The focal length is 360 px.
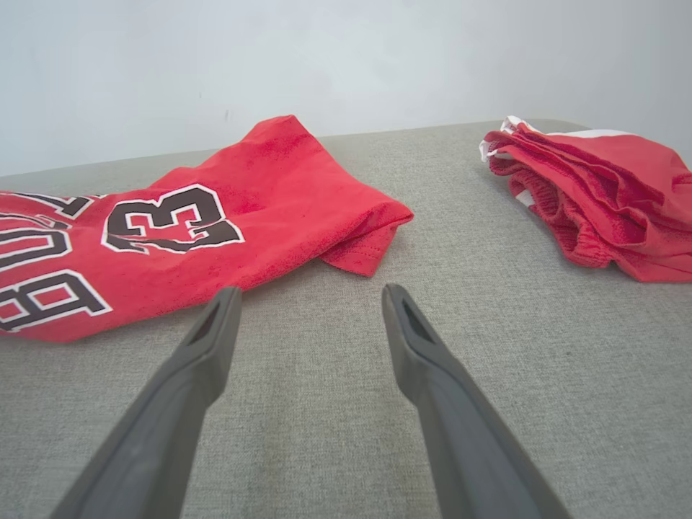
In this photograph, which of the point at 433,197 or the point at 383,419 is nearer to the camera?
the point at 383,419

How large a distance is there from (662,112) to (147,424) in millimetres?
829

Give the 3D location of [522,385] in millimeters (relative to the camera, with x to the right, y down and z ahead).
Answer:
(82, 58, 162)

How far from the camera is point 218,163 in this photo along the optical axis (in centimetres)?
28.3

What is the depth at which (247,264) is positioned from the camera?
0.205 m

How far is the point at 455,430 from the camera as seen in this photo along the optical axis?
0.065m

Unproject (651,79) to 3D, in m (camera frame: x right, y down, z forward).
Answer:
(0.481, -0.283, 0.577)

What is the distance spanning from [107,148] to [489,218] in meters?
0.625

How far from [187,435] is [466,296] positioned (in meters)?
0.168

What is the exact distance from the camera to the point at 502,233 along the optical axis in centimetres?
24.3

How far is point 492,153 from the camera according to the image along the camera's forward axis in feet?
0.930

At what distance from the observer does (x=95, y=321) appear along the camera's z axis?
0.173m

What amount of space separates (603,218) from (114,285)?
27.1cm

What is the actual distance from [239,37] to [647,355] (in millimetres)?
585

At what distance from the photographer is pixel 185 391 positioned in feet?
0.229

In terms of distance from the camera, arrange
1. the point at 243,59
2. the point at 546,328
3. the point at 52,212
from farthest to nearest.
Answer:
the point at 243,59 → the point at 52,212 → the point at 546,328

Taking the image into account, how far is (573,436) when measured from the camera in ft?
0.478

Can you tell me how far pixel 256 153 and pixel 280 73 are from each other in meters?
0.323

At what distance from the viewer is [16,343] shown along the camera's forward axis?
185mm

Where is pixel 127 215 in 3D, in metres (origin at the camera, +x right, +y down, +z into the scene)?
(-0.158, -0.033, 0.246)

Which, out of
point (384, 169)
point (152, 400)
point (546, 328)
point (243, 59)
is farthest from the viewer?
point (243, 59)

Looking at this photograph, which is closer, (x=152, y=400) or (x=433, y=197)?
(x=152, y=400)

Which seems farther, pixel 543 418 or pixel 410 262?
pixel 410 262
